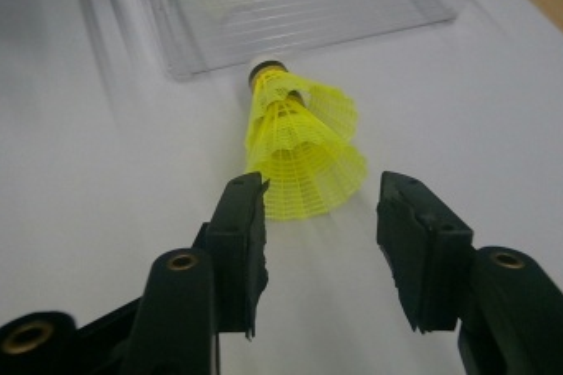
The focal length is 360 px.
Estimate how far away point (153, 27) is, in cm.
25.6
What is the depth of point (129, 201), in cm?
19.6
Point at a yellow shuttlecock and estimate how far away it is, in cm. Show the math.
Position in the image: (302, 153)
Edges: (305, 79), (305, 217)
Size in the image = 217 - 79 = 138 px
True size ≈ 7.8 cm
Distance from the camera = focal length * true size / size in the image = 360 * 7.8 / 138 = 20.3 cm
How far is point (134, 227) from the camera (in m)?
0.190
